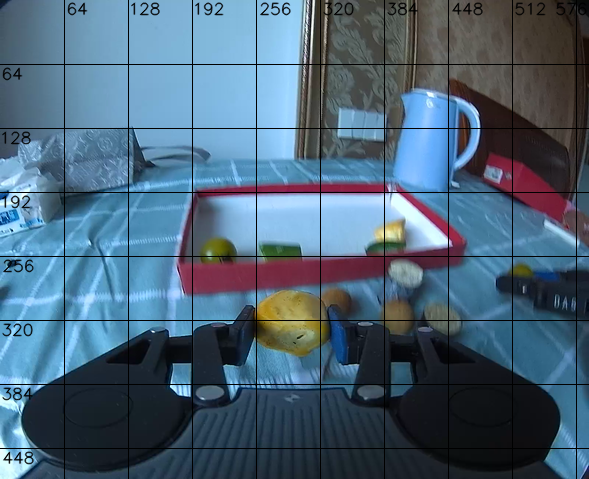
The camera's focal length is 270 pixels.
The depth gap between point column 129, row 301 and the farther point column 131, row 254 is six centimetres.
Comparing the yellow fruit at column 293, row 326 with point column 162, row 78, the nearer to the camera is the yellow fruit at column 293, row 326.
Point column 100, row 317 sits nineteen centimetres from the camera.
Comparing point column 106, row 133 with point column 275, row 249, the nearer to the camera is point column 275, row 249.
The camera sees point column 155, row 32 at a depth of fifty-two centimetres.
